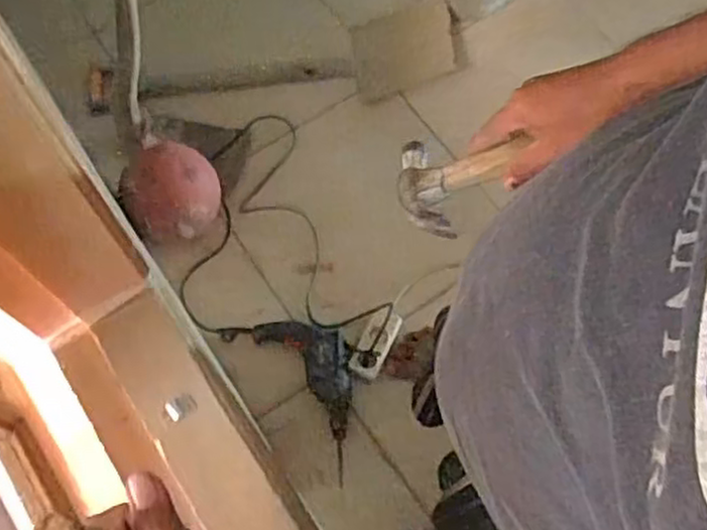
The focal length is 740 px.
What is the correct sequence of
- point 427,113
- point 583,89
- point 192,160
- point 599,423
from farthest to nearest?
point 427,113, point 192,160, point 583,89, point 599,423

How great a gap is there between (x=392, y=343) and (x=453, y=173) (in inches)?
31.66

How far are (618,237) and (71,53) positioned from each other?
1805 millimetres

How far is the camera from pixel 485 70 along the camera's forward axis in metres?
1.71

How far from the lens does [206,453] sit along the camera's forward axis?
58.0cm

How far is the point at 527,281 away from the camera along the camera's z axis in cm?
36.9

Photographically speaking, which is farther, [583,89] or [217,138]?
[217,138]

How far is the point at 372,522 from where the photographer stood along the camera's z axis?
4.443 ft

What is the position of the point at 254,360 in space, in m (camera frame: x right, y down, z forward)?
(-0.189, 0.183, 1.412)

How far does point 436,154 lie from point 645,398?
1448mm

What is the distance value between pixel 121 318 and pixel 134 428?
9.3 centimetres

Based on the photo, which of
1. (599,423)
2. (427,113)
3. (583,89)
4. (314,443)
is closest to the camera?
(599,423)

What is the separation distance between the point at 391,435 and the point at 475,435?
1.03 metres

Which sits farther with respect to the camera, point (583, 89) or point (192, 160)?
point (192, 160)

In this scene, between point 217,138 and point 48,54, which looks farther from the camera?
point 48,54

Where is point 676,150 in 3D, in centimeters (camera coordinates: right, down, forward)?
(13.7, -4.9, 31.2)

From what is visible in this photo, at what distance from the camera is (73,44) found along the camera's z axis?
5.961 feet

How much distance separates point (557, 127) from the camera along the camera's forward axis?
0.59m

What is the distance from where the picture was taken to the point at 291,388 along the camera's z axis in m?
1.40

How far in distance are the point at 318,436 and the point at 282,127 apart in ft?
2.25

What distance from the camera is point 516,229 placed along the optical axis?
404 millimetres

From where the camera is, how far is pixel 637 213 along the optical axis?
12.40 inches

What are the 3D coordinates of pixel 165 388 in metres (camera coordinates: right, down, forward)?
(-0.152, 0.100, 0.597)
